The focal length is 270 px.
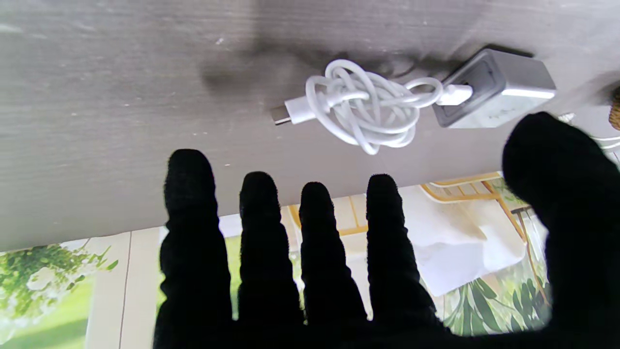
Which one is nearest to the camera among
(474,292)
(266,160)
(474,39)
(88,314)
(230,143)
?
(474,39)

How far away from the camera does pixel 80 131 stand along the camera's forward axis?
0.453 feet

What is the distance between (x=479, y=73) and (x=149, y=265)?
1.497 ft

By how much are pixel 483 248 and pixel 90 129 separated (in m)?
0.65

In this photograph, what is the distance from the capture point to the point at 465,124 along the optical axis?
17.0 cm

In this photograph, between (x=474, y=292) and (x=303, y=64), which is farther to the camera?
(x=474, y=292)

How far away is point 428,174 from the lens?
17.92 inches

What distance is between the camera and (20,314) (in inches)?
13.24

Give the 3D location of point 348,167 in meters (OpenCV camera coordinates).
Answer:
(0.037, -0.005, 0.308)

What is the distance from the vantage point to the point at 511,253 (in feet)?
1.86

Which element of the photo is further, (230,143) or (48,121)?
(230,143)

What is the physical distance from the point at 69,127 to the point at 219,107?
7.5cm

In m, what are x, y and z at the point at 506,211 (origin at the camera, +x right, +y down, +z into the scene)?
(0.437, 0.090, 0.604)

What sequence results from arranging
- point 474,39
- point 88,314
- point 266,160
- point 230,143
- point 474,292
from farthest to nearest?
point 474,292 → point 88,314 → point 266,160 → point 230,143 → point 474,39

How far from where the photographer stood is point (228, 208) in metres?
0.38

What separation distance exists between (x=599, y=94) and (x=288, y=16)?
1.086ft

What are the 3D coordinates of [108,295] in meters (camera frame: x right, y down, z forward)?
(-0.287, 0.170, 0.361)

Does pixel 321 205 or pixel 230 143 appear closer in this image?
pixel 321 205

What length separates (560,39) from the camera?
0.15 metres

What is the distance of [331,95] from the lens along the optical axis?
0.374 ft

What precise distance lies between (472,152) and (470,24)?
0.29 metres

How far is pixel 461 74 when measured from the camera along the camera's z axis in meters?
0.16

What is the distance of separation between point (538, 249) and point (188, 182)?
76.7 cm
